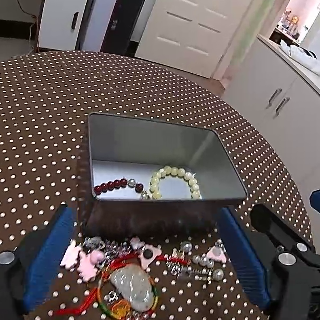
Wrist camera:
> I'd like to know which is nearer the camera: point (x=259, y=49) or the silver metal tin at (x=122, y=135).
The silver metal tin at (x=122, y=135)
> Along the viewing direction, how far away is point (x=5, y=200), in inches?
7.8in
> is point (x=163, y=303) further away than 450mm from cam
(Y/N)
N
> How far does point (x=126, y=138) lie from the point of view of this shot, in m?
0.260m
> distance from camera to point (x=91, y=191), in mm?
166mm
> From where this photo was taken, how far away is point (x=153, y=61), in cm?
223.7cm
